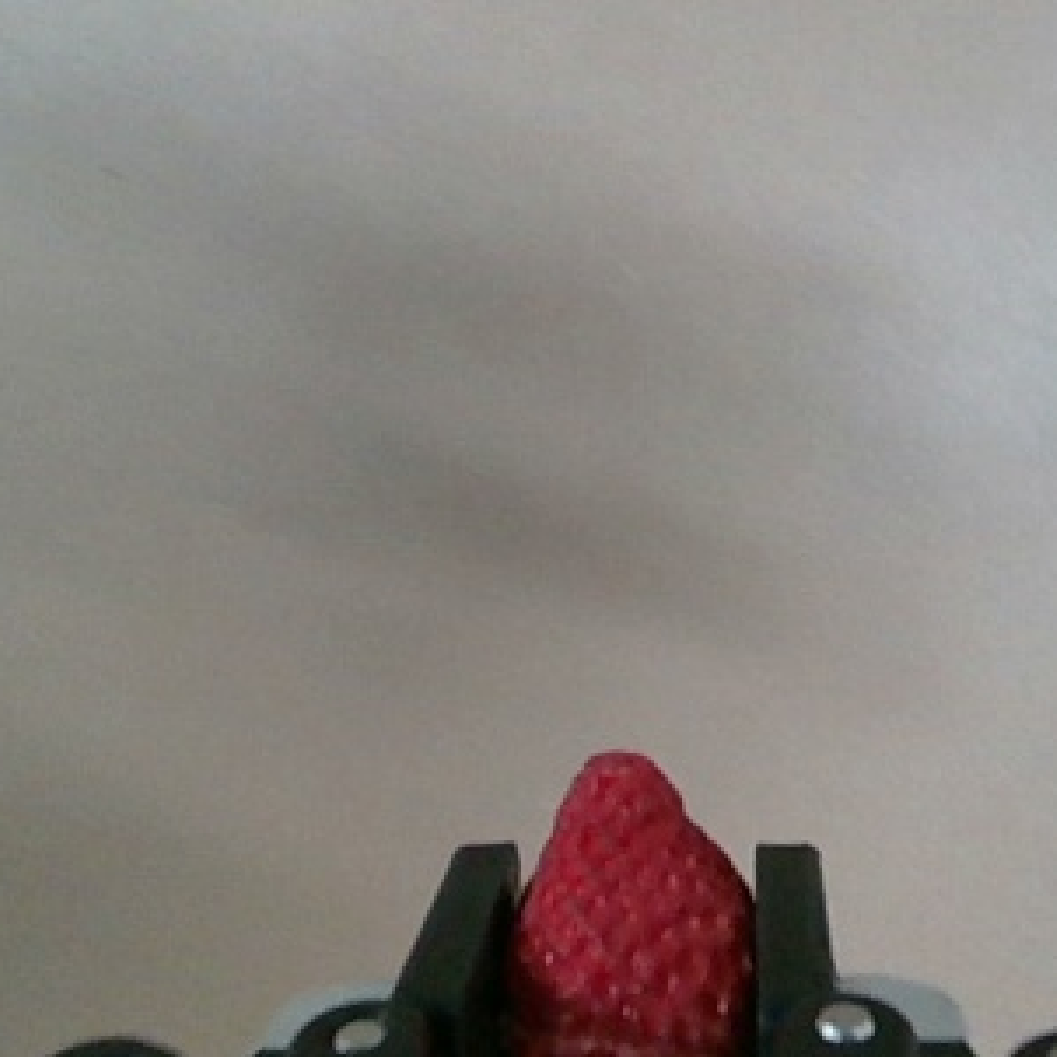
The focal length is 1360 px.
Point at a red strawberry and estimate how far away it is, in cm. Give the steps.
Pixel: (635, 953)
Opposite edges: (512, 937), (754, 946)
Size in the image = sqrt((754 - 512)**2 + (946 - 937)**2) = 242 px
Physical size ~ 2.5 cm
Depth = focal length * physical size / size in the image = 1360 * 2.5 / 242 = 14.0 cm
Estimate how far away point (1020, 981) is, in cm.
33.7
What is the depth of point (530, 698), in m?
0.339
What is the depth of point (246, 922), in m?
0.351
